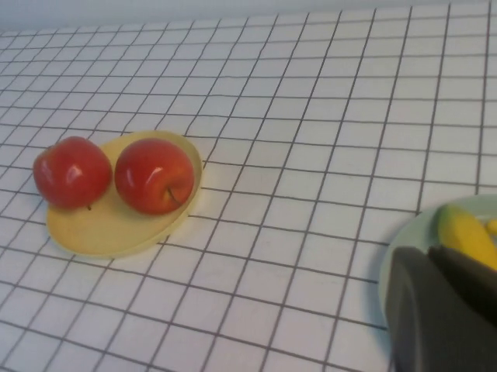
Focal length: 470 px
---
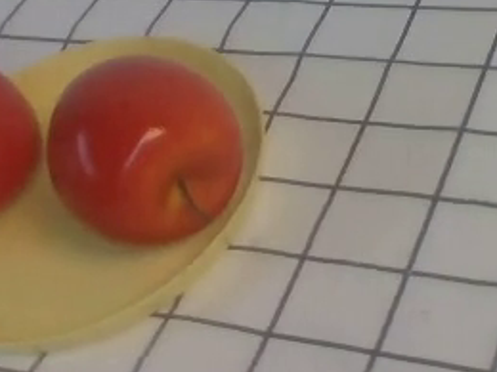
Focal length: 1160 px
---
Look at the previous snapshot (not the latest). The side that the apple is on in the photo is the left.
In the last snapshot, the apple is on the left.
